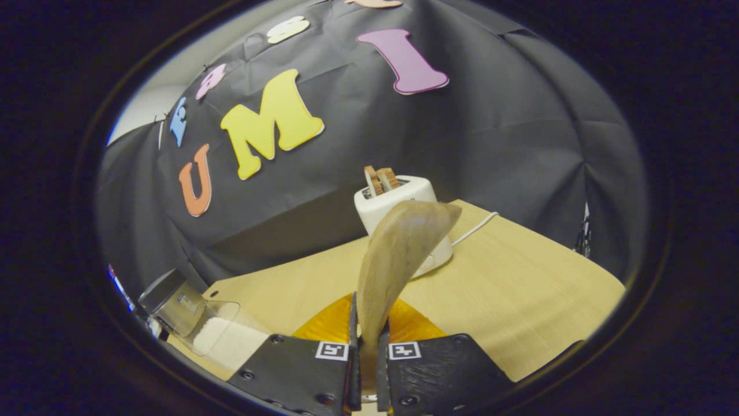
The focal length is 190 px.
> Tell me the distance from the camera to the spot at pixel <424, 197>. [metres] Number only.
0.259
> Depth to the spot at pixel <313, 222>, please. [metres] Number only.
0.541
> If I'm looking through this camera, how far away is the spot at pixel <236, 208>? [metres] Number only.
0.553
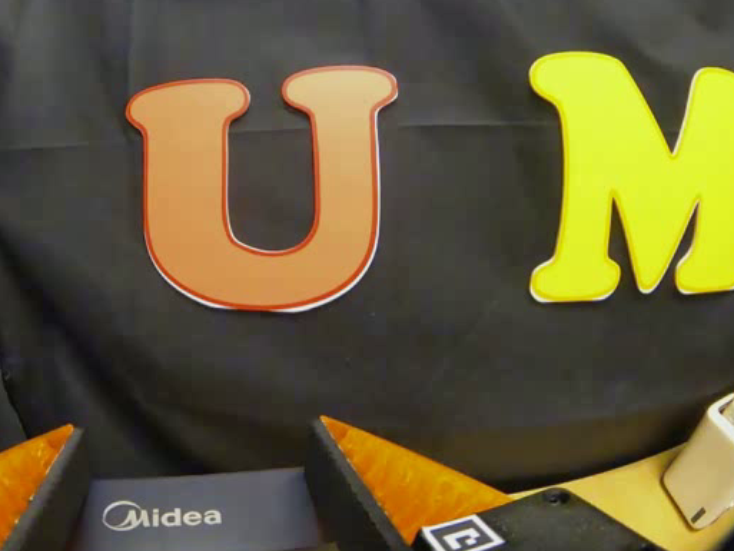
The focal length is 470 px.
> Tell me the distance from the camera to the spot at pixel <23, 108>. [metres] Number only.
0.428
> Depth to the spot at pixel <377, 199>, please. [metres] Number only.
0.477
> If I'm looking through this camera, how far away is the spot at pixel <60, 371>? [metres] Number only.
0.541
